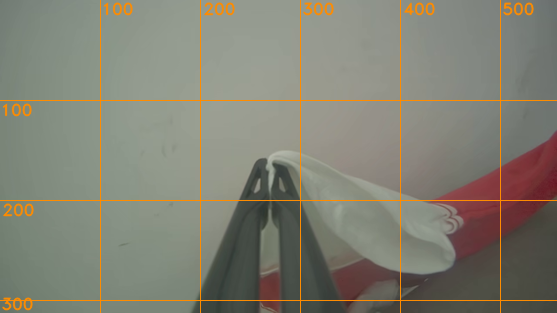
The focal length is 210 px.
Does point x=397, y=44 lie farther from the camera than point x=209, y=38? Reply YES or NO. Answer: YES.
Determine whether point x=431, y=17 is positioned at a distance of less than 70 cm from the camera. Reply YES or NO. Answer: YES.
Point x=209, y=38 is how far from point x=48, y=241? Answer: 32.6 cm or so.
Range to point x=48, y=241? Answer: Its depth is about 25.5 cm.
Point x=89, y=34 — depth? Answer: Point x=89, y=34 sits about 21.4 cm away.
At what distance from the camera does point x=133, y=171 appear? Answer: Around 25.8 cm.
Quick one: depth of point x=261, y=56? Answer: Approximately 25.9 cm.
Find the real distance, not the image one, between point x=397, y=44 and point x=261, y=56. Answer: Straight line: 19.5 cm.
